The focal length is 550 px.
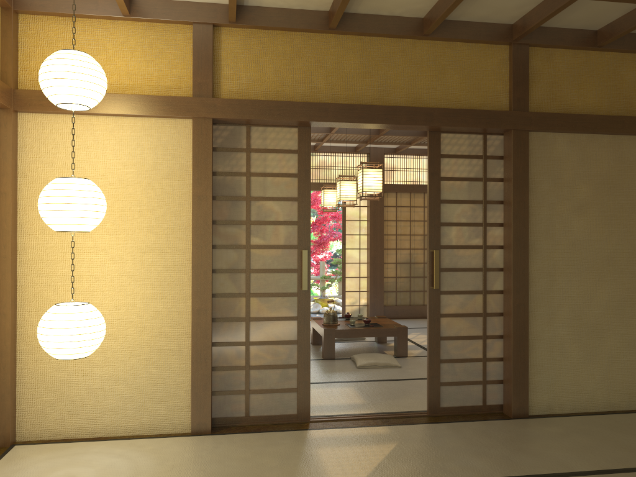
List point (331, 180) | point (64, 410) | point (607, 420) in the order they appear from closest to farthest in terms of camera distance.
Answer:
point (64, 410), point (607, 420), point (331, 180)

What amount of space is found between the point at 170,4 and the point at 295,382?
2876 millimetres

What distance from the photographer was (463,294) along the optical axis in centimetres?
438

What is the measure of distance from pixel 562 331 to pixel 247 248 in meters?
2.57

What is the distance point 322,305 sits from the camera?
11453 mm

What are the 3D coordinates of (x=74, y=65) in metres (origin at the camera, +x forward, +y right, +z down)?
(3.00, -1.33, -0.94)

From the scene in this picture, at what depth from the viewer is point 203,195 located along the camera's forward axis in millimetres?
3885

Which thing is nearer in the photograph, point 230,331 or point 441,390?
point 230,331

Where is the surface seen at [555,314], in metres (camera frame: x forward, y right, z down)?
(4.37, 1.88, 0.60)

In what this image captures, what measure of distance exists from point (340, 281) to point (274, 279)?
295 inches

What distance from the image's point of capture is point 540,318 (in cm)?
435

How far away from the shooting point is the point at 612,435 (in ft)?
12.7

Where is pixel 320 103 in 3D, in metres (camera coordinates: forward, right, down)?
(4.00, 0.02, -0.98)

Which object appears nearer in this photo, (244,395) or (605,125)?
(244,395)

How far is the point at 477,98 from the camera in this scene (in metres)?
4.27

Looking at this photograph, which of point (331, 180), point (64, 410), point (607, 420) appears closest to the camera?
point (64, 410)

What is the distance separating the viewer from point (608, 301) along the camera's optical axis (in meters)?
4.44

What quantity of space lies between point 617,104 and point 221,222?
3309 mm

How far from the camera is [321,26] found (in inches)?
158

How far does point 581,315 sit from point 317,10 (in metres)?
3.12

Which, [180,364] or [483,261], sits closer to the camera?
[180,364]

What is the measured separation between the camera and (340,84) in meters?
4.10

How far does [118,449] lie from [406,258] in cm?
689
